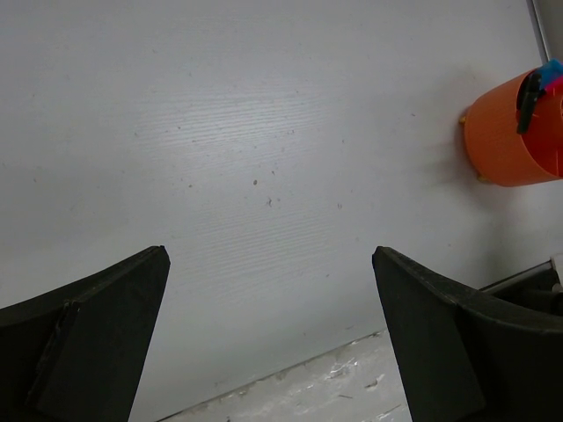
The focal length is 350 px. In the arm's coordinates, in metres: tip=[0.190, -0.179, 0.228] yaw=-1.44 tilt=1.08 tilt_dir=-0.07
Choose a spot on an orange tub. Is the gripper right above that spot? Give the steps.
Orange tub: at (508, 158)
Going straight down, the gripper lands at: (203, 263)
Gap right in the picture ~ 0.367 m
Gap up in the picture ~ 0.131 m
Picture right, in the arm's axes = (cos(yaw), sin(yaw)) = (cos(-1.44), sin(-1.44)) = (0.130, -0.991)
Picture up, in the arm's axes = (-sin(yaw), cos(yaw)) = (0.991, 0.130)
Move = gap right * picture right + gap up * picture up = 0.367 * (0.130, -0.991) + 0.131 * (0.991, 0.130) = (0.178, -0.347) m
New position = tip + move = (0.190, -0.179) + (0.178, -0.347) = (0.368, -0.526) m
Length of the move = sqrt(0.178**2 + (-0.347)**2) = 0.390 m
Lined up (within 0.02 m)? 0.390 >= 0.02, so no
